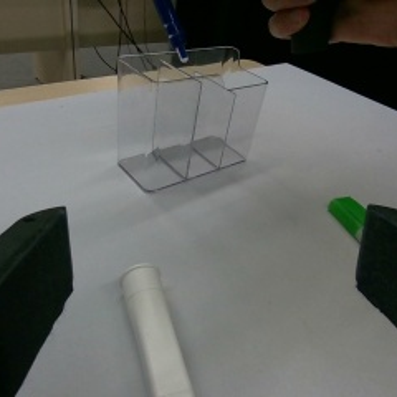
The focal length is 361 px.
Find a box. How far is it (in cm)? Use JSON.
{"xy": [192, 116], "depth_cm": 29.4}
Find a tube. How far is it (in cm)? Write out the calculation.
Position in the image: (156, 330)
Opposite edges: (135, 339), (172, 328)
Apparent size = √((172 − 135)² + (339 − 328)²) = 39 px
True size ≈ 2.0 cm
Distance from the camera = focal length × true size / apparent size = 361 × 2.0 / 39 = 18.5 cm
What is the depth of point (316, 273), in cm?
27.0
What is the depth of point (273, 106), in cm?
51.5
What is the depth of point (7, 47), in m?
1.587
